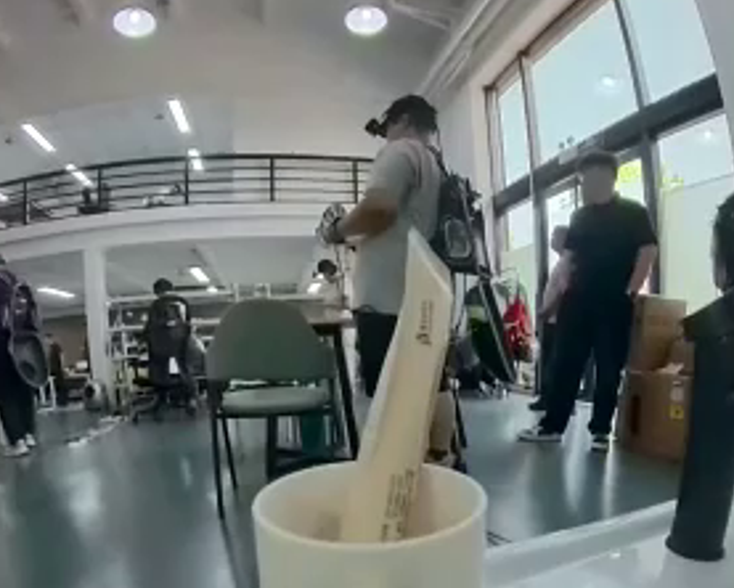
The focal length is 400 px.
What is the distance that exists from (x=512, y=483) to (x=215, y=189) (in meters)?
6.161

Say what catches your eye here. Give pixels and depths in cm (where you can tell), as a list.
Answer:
- cream cup (367, 557)
- black faucet (722, 438): 19.6 cm
- beige tube (406, 388)

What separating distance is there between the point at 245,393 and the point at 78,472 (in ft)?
4.766

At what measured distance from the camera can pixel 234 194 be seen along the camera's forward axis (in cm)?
642.8

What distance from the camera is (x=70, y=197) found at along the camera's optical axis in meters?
5.712

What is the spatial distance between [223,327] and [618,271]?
2188 millimetres

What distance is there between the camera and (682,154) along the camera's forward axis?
10.061ft

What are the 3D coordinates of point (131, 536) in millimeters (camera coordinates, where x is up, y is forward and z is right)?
(-816, 1142, -884)

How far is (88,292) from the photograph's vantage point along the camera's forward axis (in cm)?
520.4

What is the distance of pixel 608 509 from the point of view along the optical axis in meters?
1.263

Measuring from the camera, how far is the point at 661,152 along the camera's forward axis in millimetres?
3289

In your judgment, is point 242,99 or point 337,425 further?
point 242,99

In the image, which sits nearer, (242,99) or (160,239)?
(160,239)

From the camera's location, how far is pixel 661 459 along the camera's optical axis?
73.69 inches

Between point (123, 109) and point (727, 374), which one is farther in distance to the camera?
point (123, 109)

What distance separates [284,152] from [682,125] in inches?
211.13

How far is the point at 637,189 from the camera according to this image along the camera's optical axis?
138.07 inches

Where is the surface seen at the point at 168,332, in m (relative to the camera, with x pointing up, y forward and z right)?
(-0.300, 3.861, -1.996)
